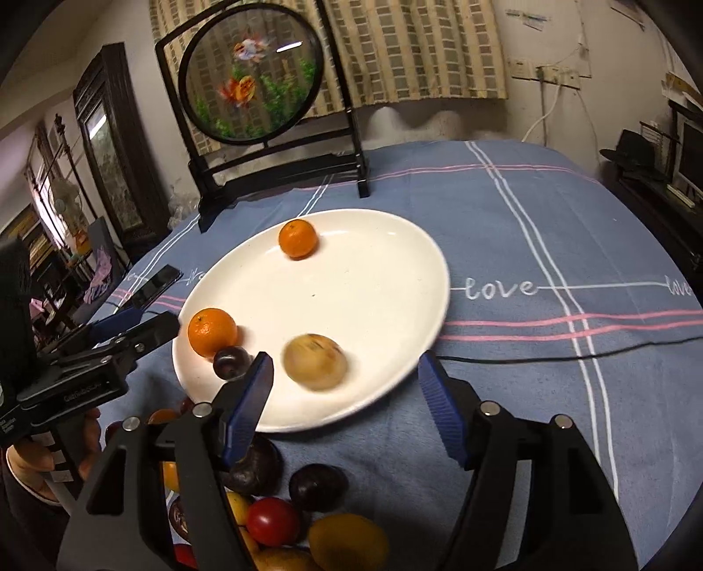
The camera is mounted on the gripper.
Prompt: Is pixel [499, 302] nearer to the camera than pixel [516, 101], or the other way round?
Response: pixel [499, 302]

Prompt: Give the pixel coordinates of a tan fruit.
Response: [314, 360]

